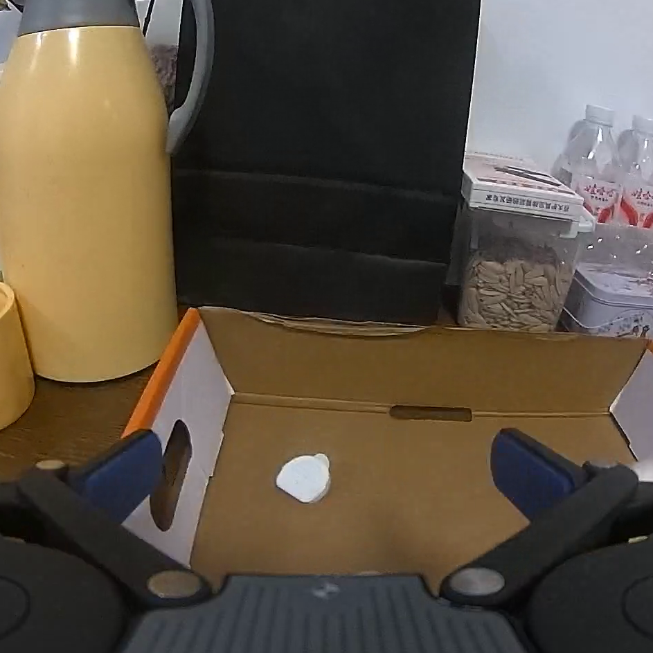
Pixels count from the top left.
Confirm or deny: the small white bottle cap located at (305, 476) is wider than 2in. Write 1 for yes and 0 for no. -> 0
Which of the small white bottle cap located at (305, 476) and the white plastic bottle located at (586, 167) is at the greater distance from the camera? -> The white plastic bottle.
